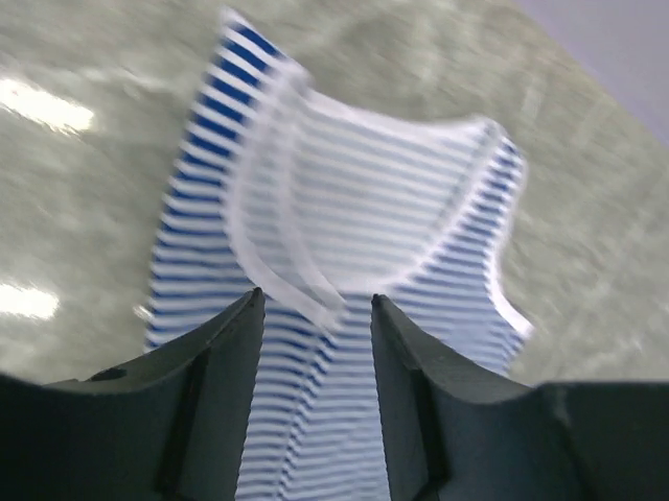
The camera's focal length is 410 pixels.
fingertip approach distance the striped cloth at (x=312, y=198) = 10 cm
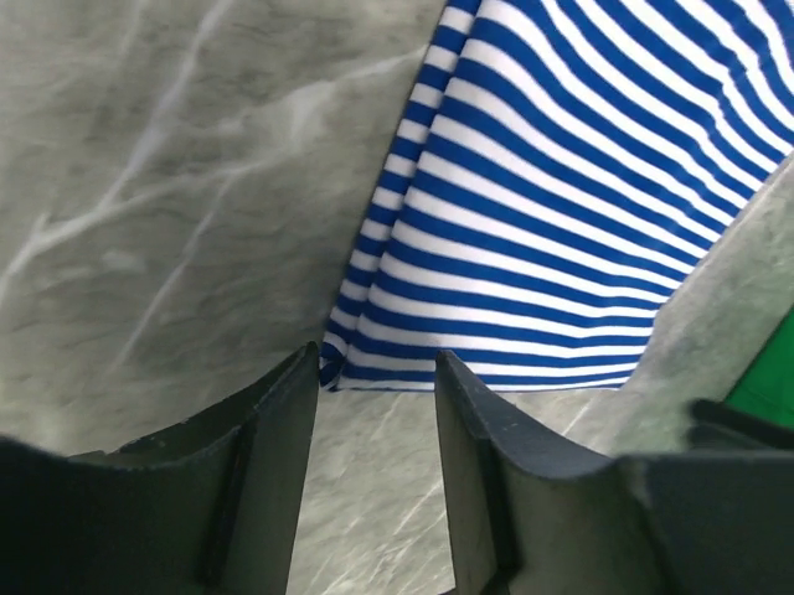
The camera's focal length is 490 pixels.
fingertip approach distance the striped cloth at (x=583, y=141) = 6 cm
